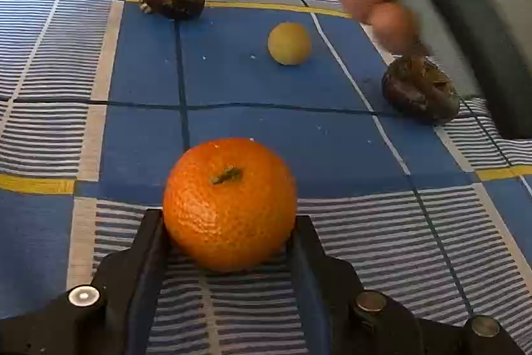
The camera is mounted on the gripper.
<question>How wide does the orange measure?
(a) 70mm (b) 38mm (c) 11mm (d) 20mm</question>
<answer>(b)</answer>
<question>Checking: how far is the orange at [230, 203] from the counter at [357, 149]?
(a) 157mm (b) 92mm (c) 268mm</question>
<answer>(b)</answer>
